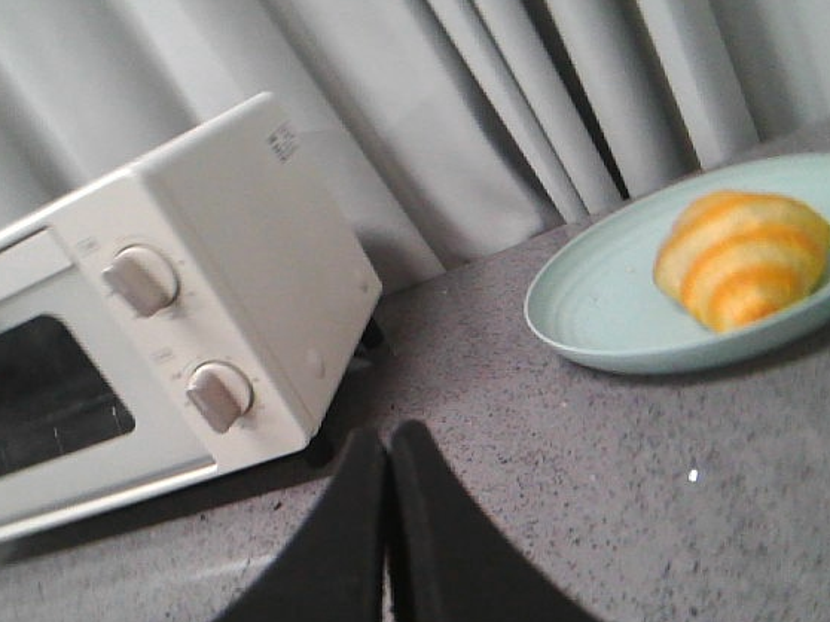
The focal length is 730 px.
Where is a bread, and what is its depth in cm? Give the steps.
Location: (744, 261)
Edges: (693, 318), (793, 198)
Apparent span = √((793 − 693)² + (318 − 198)²) = 156 px
Physical span ≈ 7.3 cm
Depth = focal length × physical span / apparent span = 730 × 7.3 / 156 = 34.2 cm
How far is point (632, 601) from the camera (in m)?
0.252
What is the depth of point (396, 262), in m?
0.648
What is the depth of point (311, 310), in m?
0.451
